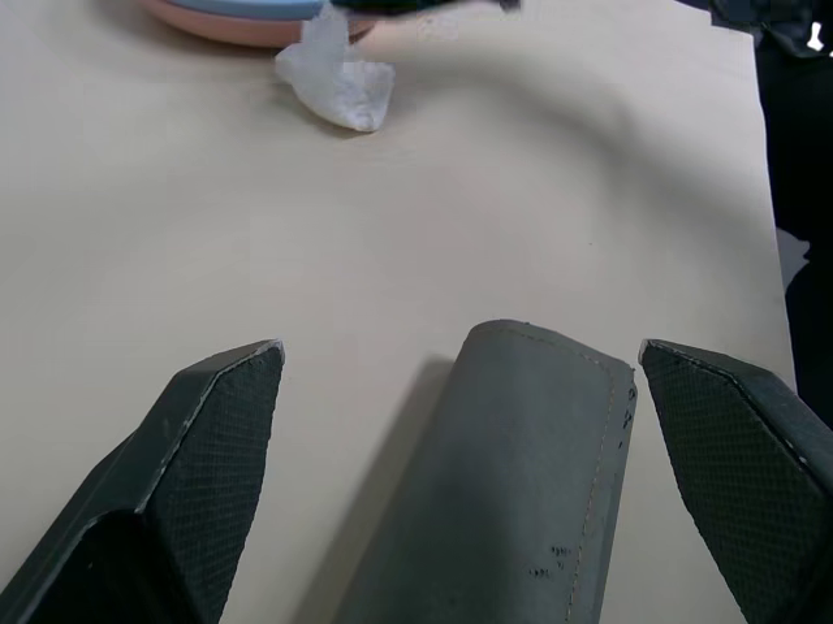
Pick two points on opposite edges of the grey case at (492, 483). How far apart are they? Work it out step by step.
Physical size ~ 5.8 cm
Endpoints: (406, 469), (619, 505)
Size in the image = sqrt((619 - 406)**2 + (505 - 469)**2) = 216 px
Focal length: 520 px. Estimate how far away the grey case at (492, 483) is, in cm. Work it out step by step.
Depth = focal length * physical size / size in the image = 520 * 5.8 / 216 = 14.0 cm
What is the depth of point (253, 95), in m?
0.303
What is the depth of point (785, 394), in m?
0.071
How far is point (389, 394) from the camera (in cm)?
18.5
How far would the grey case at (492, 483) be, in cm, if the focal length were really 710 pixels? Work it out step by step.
Depth = focal length * physical size / size in the image = 710 * 5.8 / 216 = 19.1 cm
